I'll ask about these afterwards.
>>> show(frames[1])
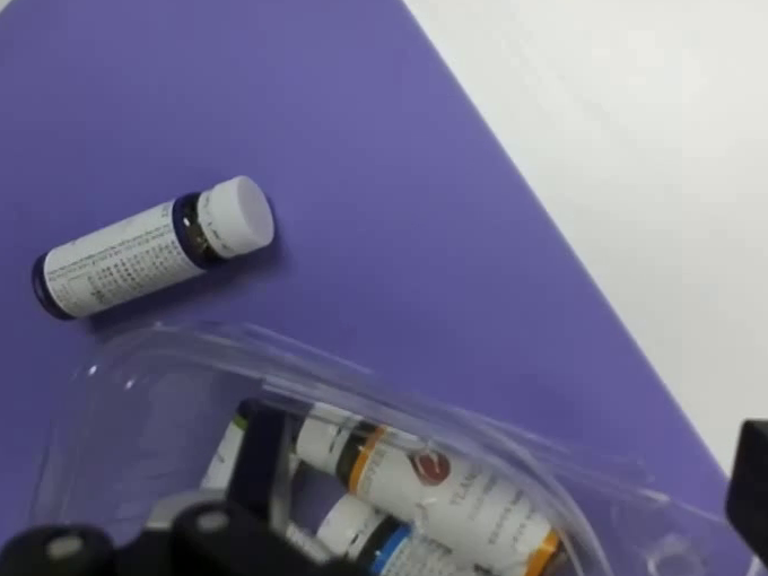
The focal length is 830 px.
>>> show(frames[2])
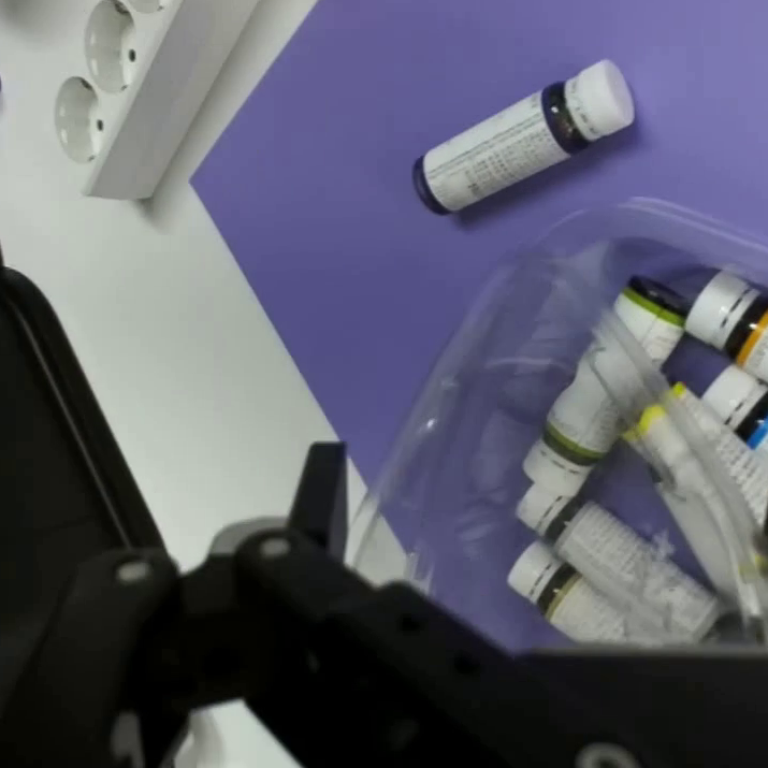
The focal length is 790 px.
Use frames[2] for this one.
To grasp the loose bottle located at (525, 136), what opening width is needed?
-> 0.025 m
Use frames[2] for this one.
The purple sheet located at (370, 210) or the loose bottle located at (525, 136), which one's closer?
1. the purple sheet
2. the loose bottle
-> 2
